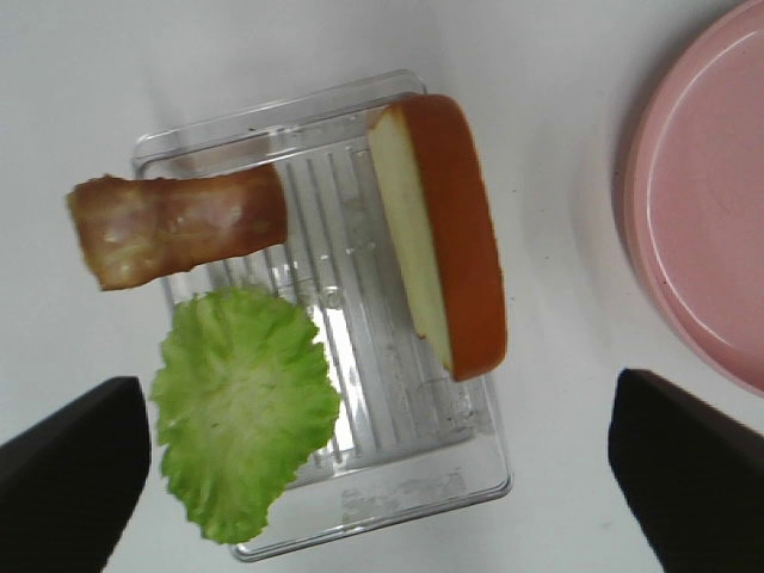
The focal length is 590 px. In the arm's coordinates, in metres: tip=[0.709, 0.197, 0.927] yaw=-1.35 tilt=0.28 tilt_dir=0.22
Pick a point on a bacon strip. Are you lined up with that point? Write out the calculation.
Bacon strip: at (145, 232)
Where the gripper would land: (371, 289)
Offset right in the picture ≈ -0.096 m
Offset up in the picture ≈ 0.031 m
Picture right, in the arm's axes = (cos(yaw), sin(yaw)) = (cos(-1.35), sin(-1.35)) = (0.219, -0.976)
Picture up, in the arm's axes = (-sin(yaw), cos(yaw)) = (0.976, 0.219)
Move = offset right × picture right + offset up × picture up = -0.096 × (0.219, -0.976) + 0.031 × (0.976, 0.219) = (0.009, 0.100) m
Target = tip + move = (0.709, 0.197) + (0.009, 0.100) = (0.718, 0.297) m
Distance to move = √(0.009² + 0.100²) = 0.100 m
Lined up (within 0.02 m)? 0.100 ≥ 0.02, so no
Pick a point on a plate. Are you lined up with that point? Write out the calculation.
Plate: at (694, 205)
Where the gripper would land: (371, 289)
Offset right in the picture ≈ 0.166 m
Offset up in the picture ≈ 0.048 m
Picture right, in the arm's axes = (cos(yaw), sin(yaw)) = (cos(-1.35), sin(-1.35)) = (0.219, -0.976)
Picture up, in the arm's axes = (-sin(yaw), cos(yaw)) = (0.976, 0.219)
Move = offset right × picture right + offset up × picture up = 0.166 × (0.219, -0.976) + 0.048 × (0.976, 0.219) = (0.083, -0.152) m
Target = tip + move = (0.709, 0.197) + (0.083, -0.152) = (0.792, 0.045) m
Distance to move = √(0.083² + (-0.152)²) = 0.173 m
Lined up (within 0.02 m)? 0.173 ≥ 0.02, so no
